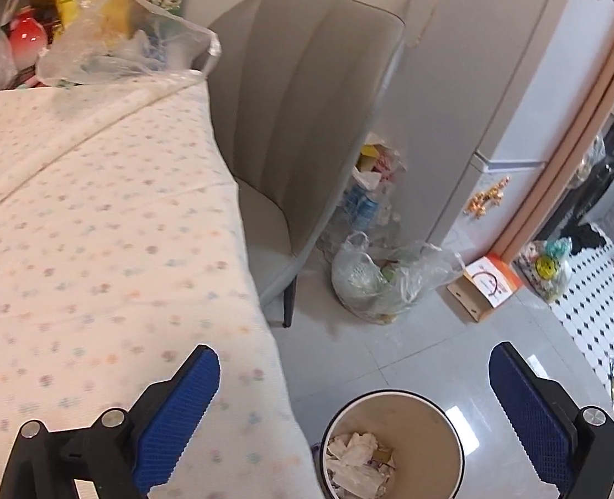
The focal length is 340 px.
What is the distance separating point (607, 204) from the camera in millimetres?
1821

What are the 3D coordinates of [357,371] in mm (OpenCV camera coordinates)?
(146, 369, 976)

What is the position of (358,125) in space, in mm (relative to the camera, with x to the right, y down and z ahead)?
(78, -196, 508)

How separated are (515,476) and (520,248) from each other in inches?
36.37

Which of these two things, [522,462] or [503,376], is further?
[522,462]

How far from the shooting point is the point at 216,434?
0.530 ft

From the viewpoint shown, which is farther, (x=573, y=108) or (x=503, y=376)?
(x=573, y=108)

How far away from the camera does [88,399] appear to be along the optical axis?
0.15m

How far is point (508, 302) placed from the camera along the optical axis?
50.23 inches

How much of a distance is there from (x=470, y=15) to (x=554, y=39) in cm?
26.3

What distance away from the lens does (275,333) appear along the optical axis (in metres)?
1.02

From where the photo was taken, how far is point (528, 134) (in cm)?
79.5

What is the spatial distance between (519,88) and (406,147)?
1.548 ft

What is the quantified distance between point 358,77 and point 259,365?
485 mm

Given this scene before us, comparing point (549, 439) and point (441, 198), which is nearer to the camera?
point (549, 439)

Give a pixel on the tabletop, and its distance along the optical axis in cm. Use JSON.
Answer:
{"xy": [77, 230], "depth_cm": 23.5}

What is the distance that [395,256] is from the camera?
1097 mm

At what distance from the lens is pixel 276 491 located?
14.5cm
